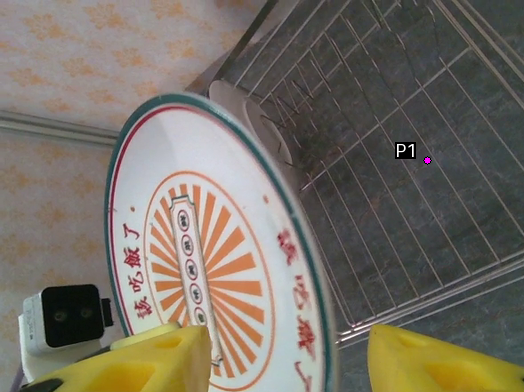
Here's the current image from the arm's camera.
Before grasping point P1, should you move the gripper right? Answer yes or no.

Yes

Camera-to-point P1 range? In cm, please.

39.5 cm

